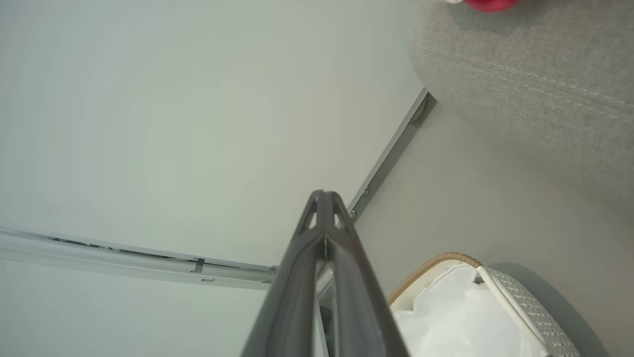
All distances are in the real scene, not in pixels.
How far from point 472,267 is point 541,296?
0.436 ft

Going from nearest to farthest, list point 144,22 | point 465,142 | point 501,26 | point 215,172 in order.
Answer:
point 501,26
point 144,22
point 465,142
point 215,172

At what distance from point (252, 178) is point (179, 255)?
1.313ft

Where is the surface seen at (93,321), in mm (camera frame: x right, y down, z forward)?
(-521, 336, 539)

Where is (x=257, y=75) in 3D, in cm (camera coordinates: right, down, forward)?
(-13.8, -24.0, 56.5)

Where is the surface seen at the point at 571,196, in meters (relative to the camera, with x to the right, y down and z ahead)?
(0.404, 0.029, 0.367)

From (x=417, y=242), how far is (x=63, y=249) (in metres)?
0.939

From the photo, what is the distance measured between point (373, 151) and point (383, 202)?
179mm

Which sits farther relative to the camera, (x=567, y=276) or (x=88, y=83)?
(x=88, y=83)

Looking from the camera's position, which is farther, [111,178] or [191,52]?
[111,178]

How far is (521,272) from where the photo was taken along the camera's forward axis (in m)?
0.403

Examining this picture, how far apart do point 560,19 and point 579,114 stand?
2.35 inches

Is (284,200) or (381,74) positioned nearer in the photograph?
(381,74)

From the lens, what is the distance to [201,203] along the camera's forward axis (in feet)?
2.377

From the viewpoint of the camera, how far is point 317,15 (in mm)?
518

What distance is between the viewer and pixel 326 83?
1.964 ft

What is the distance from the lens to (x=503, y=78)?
18.8 centimetres

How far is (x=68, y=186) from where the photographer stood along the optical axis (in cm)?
61.6

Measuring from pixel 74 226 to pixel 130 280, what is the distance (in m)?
0.248

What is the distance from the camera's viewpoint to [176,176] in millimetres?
664

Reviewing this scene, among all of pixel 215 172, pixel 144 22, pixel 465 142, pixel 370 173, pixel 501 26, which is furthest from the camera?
pixel 370 173

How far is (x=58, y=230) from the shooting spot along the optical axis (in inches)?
26.69

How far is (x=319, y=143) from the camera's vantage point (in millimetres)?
685
